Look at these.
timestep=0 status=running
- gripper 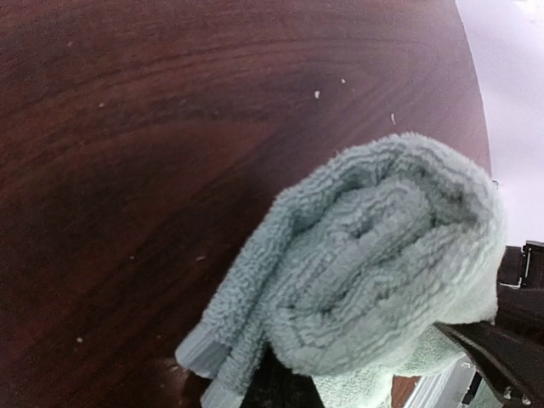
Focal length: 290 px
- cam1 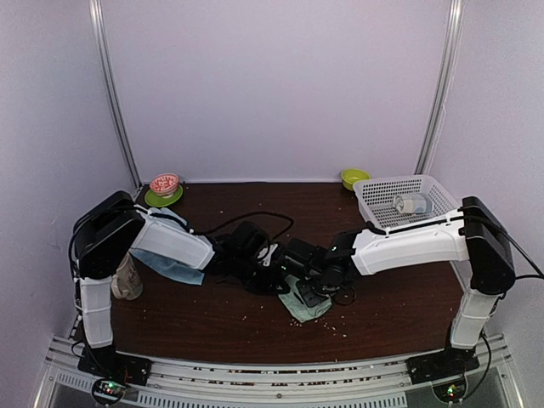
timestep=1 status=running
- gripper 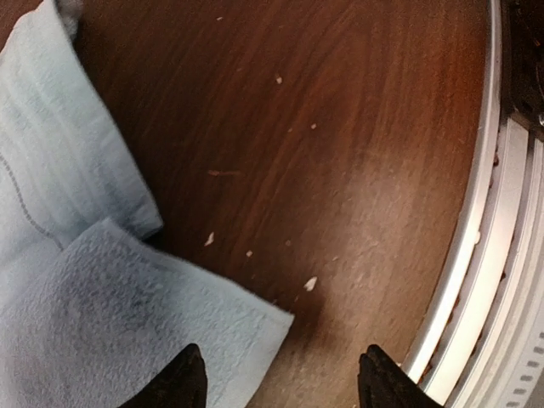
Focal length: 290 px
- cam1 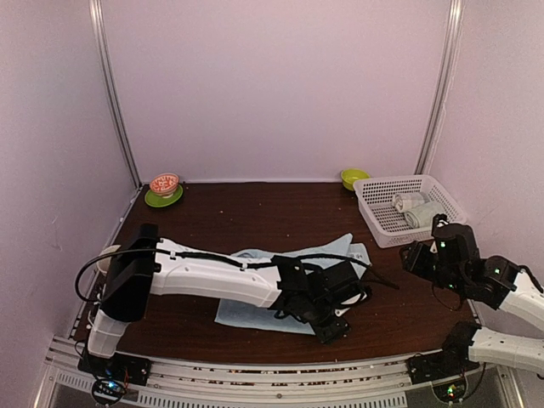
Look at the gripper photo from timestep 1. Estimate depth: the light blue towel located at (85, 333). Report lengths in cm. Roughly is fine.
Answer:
Depth: 12 cm.
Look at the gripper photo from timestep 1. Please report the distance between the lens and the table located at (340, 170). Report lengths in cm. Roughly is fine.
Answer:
14 cm or so.
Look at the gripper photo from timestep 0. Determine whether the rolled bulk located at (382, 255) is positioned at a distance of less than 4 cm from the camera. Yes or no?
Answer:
no
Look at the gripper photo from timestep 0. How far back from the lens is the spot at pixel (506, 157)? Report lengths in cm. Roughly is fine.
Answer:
It's about 45 cm away.
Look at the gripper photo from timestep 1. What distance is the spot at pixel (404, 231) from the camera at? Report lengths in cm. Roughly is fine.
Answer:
I'd say 13 cm.
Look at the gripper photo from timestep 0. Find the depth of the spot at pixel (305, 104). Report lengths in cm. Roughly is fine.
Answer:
The camera is 11 cm from the spot at pixel (305, 104).
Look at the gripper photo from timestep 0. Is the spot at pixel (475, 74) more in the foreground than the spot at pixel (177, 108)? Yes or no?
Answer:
no
